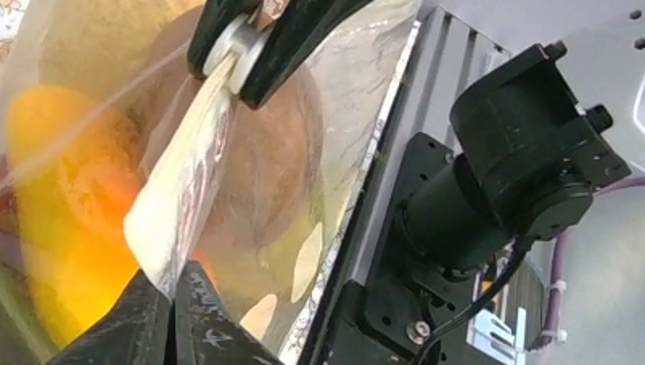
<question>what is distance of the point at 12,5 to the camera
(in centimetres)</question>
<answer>That's 43.7 cm.</answer>
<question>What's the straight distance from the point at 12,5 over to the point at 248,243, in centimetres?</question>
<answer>I'd say 34.7 cm.</answer>
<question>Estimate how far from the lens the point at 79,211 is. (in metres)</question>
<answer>That's 0.183 m.</answer>
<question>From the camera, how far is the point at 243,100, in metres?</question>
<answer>Its depth is about 0.154 m.</answer>
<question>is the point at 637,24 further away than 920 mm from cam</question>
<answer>Nope</answer>
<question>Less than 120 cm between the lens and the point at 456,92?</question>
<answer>Yep</answer>
